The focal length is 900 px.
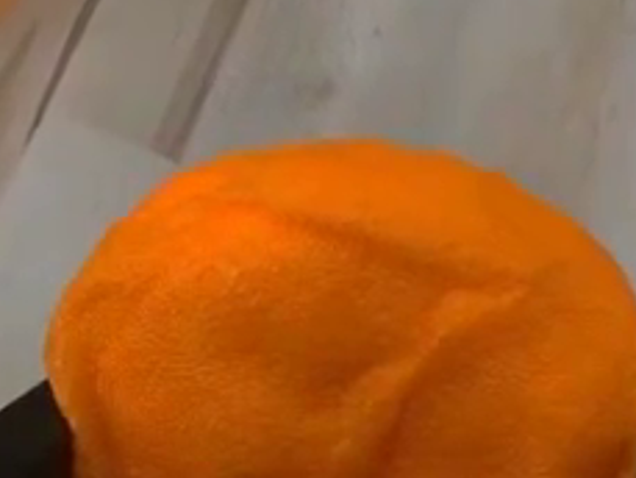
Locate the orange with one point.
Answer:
[351, 421]

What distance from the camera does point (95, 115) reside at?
0.890ft

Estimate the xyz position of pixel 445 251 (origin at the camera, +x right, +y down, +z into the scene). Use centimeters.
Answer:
(1.1, 0.1, 8.1)

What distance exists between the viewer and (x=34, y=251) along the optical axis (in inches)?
10.01

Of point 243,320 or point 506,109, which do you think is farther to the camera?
point 506,109

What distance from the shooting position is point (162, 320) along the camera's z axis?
8.2 cm

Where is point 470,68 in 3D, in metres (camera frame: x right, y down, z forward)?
(0.053, -0.060, 0.321)

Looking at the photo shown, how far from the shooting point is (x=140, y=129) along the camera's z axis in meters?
0.275

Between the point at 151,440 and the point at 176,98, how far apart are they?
0.212 metres

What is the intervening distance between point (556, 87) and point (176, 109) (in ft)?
0.462

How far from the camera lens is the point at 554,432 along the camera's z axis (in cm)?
8.2

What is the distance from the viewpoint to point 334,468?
8.2cm

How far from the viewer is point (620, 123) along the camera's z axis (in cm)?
33.6

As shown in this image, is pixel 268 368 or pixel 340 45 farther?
pixel 340 45

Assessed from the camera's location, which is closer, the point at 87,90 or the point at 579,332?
the point at 579,332

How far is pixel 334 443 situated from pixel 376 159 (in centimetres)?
2.7

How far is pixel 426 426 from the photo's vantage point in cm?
8.3
